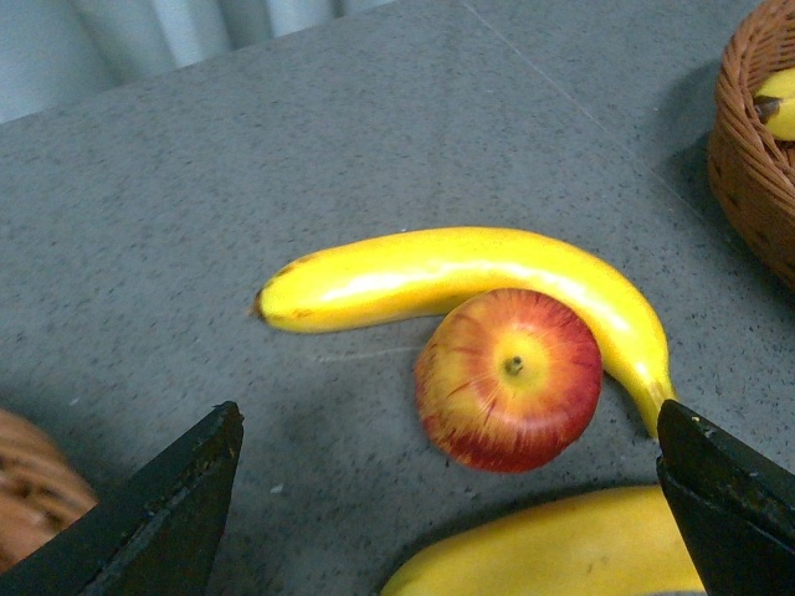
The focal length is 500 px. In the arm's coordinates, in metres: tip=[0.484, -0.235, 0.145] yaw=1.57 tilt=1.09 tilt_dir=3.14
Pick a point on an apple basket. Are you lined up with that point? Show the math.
Apple basket: pixel (752, 174)
Spot straight below the gripper: (411, 515)
Offset right in the image: about 0.154 m
Offset up in the image: about 0.135 m
Image right, in the arm's axes = (cos(yaw), sin(yaw)) = (cos(1.57), sin(1.57)) = (0.001, 1.000)
Image up, in the arm's axes = (-sin(yaw), cos(yaw)) = (-1.000, 0.001)
Move = offset right * image right + offset up * image up = 0.154 * (0.001, 1.000) + 0.135 * (-1.000, 0.001) = (-0.135, 0.154) m
New position = tip + move = (0.484, -0.235) + (-0.135, 0.154) = (0.349, -0.081) m
Distance to move = sqrt((-0.135)^2 + 0.154^2) = 0.205 m
Lined up (within 0.02 m)? 0.205 >= 0.02, so no
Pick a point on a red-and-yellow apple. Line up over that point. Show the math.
Red-and-yellow apple: pixel (509, 369)
Spot straight below the gripper: (411, 515)
Offset right in the image: about 0.031 m
Offset up in the image: about 0.037 m
Image right, in the arm's axes = (cos(yaw), sin(yaw)) = (cos(1.57), sin(1.57)) = (0.001, 1.000)
Image up, in the arm's axes = (-sin(yaw), cos(yaw)) = (-1.000, 0.001)
Move = offset right * image right + offset up * image up = 0.031 * (0.001, 1.000) + 0.037 * (-1.000, 0.001) = (-0.037, 0.031) m
New position = tip + move = (0.484, -0.235) + (-0.037, 0.031) = (0.447, -0.204) m
Distance to move = sqrt((-0.037)^2 + 0.031^2) = 0.048 m
Lined up before the move (within 0.02 m)? 0.048 >= 0.02, so no
